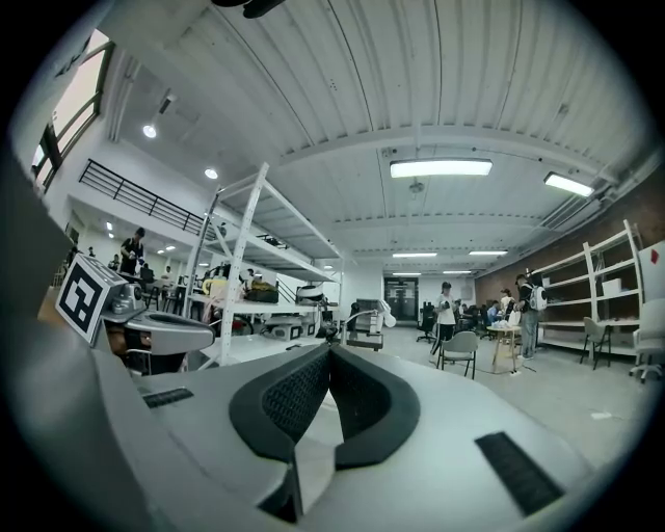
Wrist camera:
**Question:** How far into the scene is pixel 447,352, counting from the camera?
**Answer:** 164 centimeters.

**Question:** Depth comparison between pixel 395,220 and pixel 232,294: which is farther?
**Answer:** Pixel 395,220.

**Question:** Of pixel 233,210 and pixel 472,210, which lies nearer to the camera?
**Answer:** Pixel 233,210.

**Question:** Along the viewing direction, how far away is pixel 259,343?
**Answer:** 126 centimeters.

